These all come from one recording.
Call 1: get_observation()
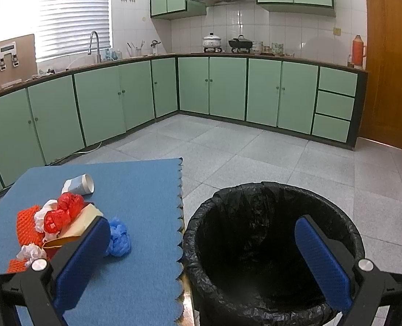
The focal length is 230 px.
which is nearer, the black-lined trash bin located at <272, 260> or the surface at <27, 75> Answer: the black-lined trash bin located at <272, 260>
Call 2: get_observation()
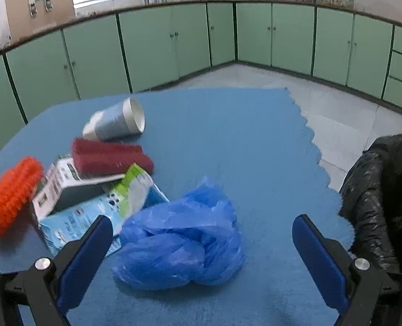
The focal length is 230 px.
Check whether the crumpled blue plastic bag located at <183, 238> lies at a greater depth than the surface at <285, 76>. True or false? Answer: false
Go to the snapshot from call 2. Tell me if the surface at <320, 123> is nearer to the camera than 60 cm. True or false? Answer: false
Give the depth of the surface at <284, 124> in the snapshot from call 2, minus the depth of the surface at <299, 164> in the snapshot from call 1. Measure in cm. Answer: -130 cm
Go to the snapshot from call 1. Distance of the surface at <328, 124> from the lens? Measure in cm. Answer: around 180 cm
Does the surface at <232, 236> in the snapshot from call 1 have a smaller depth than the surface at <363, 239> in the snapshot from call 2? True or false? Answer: false
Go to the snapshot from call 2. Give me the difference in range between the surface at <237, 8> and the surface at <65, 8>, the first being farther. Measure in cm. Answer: around 82 cm
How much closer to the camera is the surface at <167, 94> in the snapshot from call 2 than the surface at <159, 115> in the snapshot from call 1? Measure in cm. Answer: 209 cm
